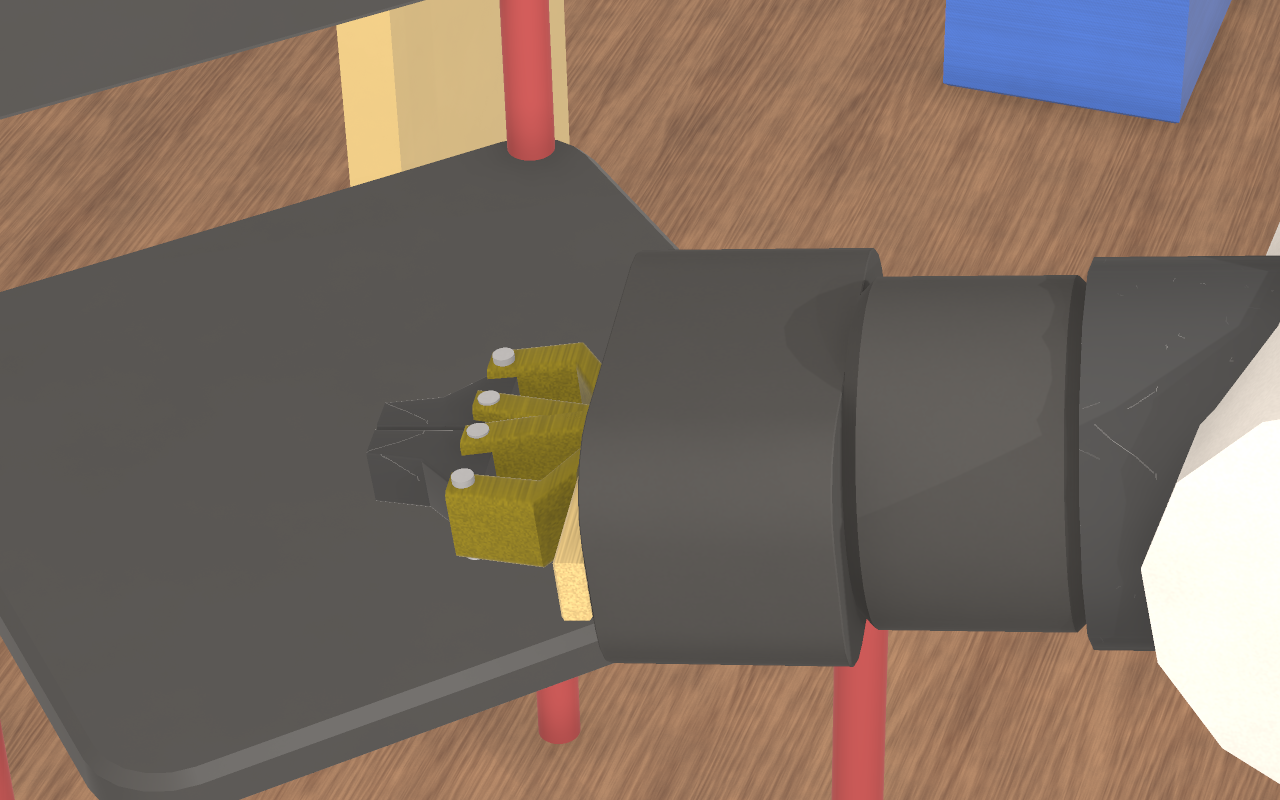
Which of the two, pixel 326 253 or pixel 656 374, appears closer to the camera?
pixel 656 374

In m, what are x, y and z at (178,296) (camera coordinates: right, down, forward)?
(-0.254, -0.057, 1.893)

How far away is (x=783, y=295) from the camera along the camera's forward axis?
67.5cm

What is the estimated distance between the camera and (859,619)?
0.67 m

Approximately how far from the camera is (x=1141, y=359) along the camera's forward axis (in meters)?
0.63

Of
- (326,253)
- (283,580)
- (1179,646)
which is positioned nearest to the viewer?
(1179,646)

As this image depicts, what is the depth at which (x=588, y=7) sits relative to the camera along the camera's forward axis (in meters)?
3.02

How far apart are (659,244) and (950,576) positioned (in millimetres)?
1282

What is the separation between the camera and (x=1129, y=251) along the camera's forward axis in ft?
8.89

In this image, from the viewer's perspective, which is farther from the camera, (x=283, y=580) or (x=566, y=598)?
(x=283, y=580)

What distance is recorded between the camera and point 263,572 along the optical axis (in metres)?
1.70

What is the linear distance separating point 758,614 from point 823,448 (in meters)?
0.04

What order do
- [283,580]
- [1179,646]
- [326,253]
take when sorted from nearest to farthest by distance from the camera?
[1179,646] → [283,580] → [326,253]

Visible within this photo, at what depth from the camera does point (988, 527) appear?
0.64m

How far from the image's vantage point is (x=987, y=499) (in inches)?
25.13

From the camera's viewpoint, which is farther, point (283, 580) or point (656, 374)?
point (283, 580)

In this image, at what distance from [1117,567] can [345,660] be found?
41.10 inches

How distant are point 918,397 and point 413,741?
1.66 metres

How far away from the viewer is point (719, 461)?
2.095ft

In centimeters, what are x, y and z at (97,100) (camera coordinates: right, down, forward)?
(-46.1, -25.4, 292.0)

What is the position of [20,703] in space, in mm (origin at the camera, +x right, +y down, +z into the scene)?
(-417, 204, 2315)

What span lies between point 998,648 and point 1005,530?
5.623 ft

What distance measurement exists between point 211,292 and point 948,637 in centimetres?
67.4
